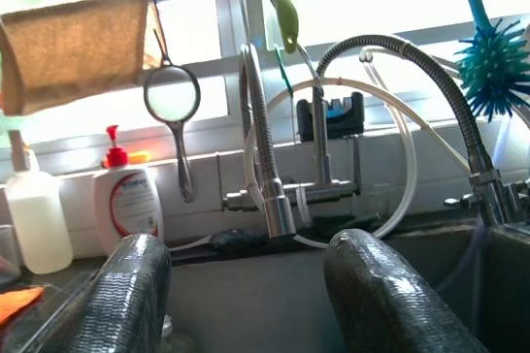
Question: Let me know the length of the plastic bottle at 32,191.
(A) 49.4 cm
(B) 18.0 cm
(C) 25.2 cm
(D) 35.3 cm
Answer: B

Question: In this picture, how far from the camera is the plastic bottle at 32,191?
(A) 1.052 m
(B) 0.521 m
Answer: B

